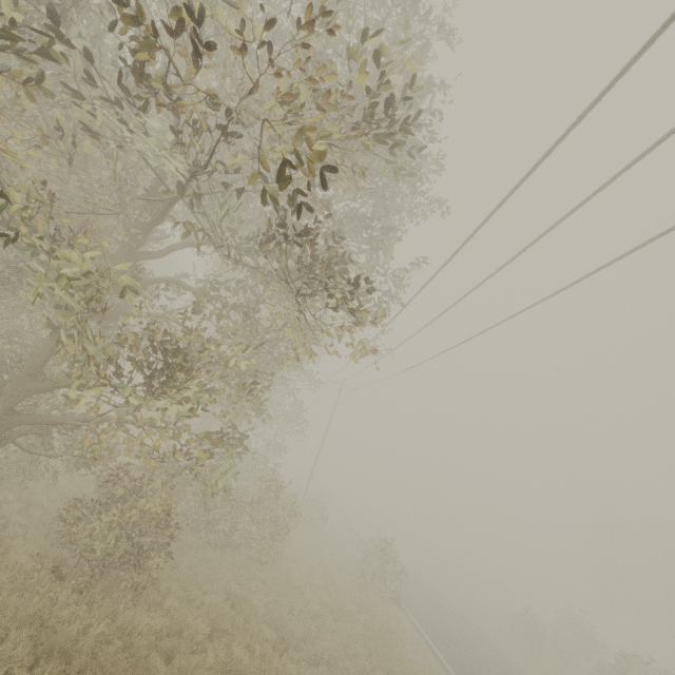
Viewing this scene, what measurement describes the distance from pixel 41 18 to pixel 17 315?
30.2 feet

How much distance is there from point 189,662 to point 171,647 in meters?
0.72

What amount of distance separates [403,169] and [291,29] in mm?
7471

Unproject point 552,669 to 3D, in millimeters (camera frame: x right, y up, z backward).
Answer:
(13086, -20224, -20578)

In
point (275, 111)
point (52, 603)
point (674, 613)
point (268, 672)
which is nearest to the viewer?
point (275, 111)

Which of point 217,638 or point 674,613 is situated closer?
point 217,638

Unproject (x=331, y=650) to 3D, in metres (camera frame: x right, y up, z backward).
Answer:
(-0.18, -9.87, -10.66)

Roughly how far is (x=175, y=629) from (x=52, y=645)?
314 cm

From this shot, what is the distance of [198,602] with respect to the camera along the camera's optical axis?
9.86 metres

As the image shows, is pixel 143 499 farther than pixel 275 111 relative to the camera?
Yes

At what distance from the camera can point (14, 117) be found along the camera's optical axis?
20.3ft

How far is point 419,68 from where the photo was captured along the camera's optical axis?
3.31 meters

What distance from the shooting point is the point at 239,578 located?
40.1ft

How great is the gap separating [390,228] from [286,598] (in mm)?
13092

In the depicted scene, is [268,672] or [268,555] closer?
[268,672]

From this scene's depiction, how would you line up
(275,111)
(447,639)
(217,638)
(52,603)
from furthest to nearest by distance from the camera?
(447,639), (217,638), (52,603), (275,111)

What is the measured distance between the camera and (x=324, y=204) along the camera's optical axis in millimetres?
6645

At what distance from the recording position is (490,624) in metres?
25.6

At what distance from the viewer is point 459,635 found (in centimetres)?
1805

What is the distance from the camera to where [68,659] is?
6.28 m
